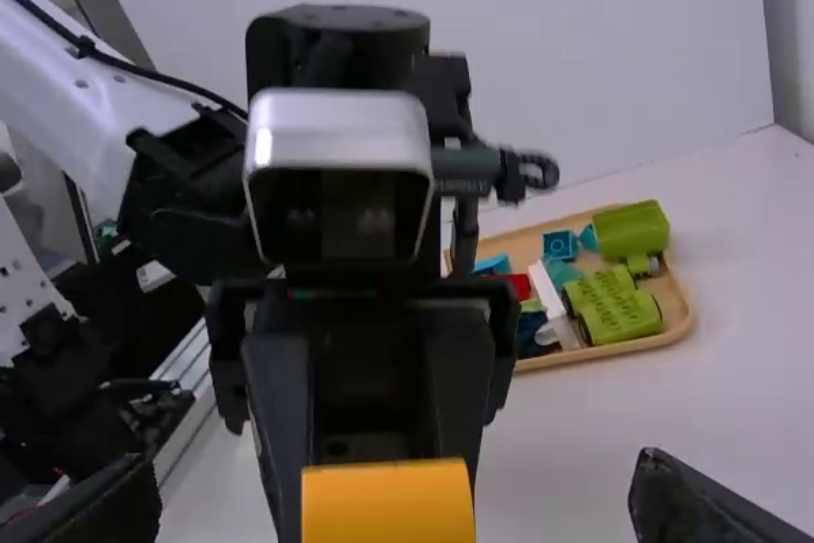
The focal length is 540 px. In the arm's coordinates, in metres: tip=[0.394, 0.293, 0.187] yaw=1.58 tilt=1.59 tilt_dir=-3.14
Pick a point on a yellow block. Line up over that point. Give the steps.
Yellow block: pixel (389, 527)
Spot straight below the gripper: (405, 505)
Error right in the image: about -0.004 m
Error up in the image: about -0.003 m
Image right, in the arm's axes = (cos(yaw), sin(yaw)) = (cos(1.58), sin(1.58)) = (-0.009, 1.000)
Image up, in the arm's axes = (-sin(yaw), cos(yaw)) = (-1.000, -0.009)
Move = error right * image right + error up * image up = -0.004 * (-0.009, 1.000) + (-0.003) * (-1.000, -0.009) = (0.003, -0.004) m
New position = tip + move = (0.394, 0.293) + (0.003, -0.004) = (0.397, 0.289) m
Length of the move = sqrt(0.003^2 + (-0.004)^2) = 0.005 m
Lined up before the move (within 0.02 m)? 0.005 < 0.02, so yes
